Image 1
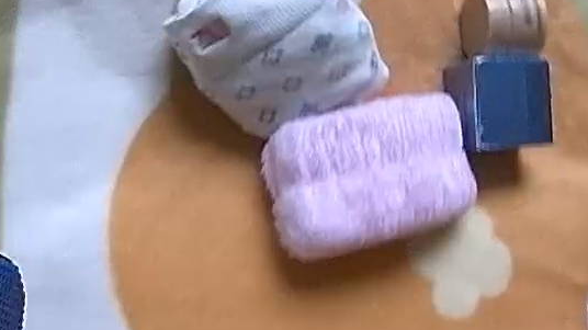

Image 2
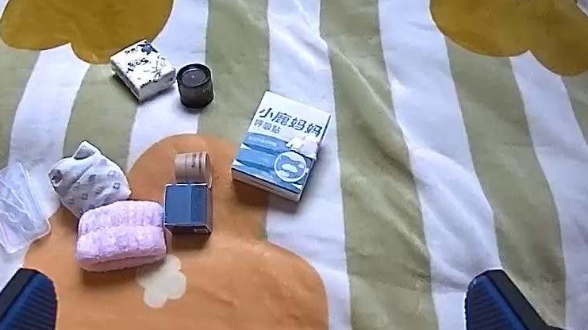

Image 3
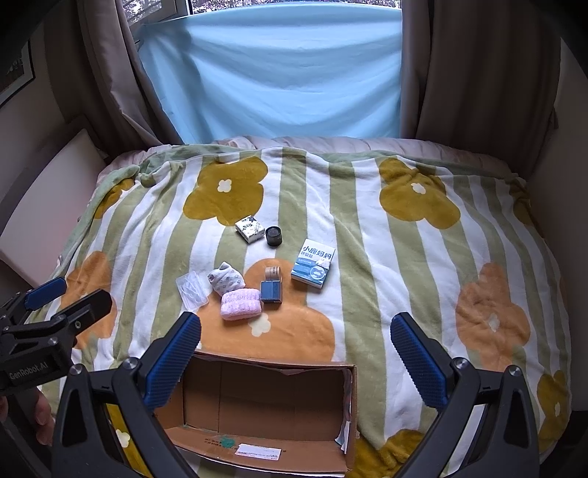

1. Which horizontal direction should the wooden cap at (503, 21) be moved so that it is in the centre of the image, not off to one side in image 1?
left
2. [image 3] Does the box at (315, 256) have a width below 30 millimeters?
No
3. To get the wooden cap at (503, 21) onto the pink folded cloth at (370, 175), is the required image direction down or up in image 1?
down
